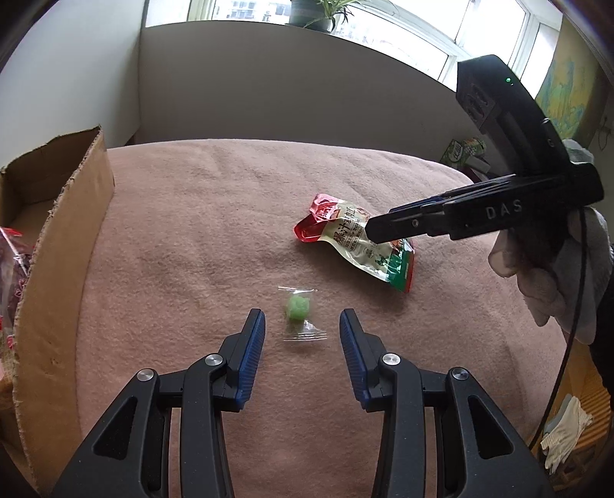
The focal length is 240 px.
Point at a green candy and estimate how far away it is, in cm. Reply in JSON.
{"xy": [297, 307], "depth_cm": 13.5}
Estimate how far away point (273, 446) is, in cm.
9.1
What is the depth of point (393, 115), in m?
0.636
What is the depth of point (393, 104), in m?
0.603
